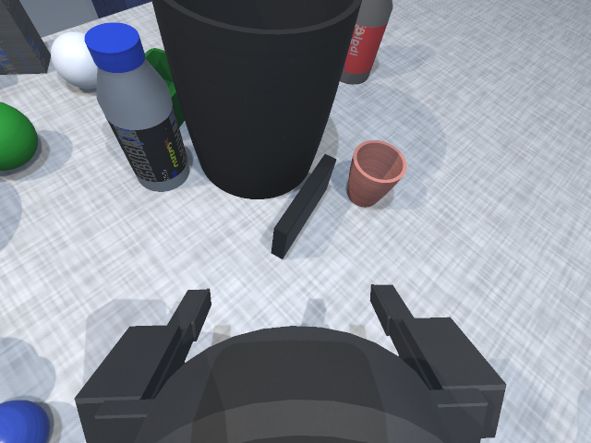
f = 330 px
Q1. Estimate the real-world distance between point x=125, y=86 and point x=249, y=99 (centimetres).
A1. 8.1 cm

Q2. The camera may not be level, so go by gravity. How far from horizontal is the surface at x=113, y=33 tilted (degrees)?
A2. 0 deg

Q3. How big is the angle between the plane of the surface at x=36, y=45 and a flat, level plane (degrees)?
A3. 90 deg

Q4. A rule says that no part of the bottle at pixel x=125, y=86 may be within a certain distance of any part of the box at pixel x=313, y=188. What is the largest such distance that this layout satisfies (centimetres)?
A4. 10.4 cm

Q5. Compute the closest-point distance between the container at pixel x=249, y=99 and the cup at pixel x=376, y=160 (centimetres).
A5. 3.0 cm

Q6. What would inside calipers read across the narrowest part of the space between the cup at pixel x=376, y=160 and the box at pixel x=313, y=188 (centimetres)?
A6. 1.3 cm

